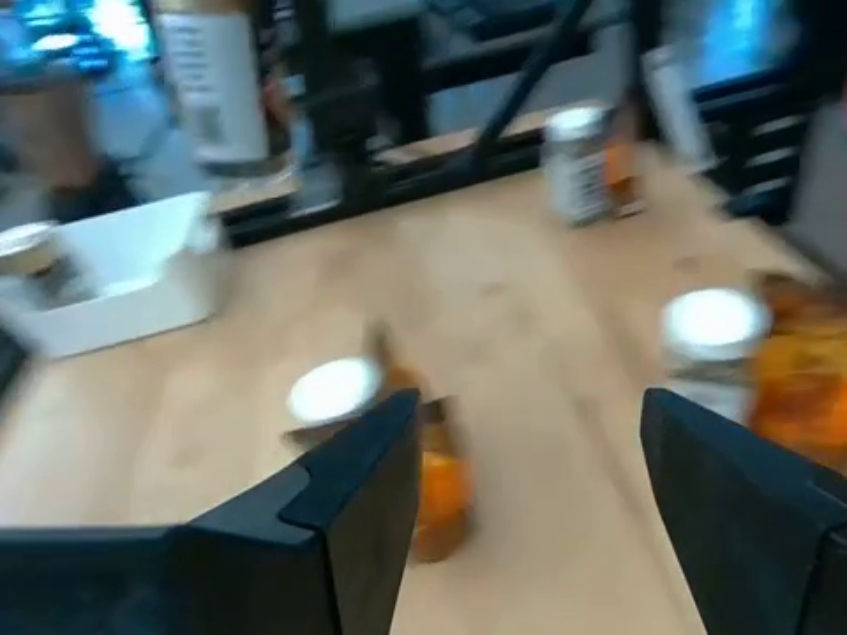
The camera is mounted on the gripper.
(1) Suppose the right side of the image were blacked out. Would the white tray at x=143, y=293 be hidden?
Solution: no
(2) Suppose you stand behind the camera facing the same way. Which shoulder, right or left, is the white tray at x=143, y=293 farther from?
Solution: right
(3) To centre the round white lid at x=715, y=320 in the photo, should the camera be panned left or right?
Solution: right
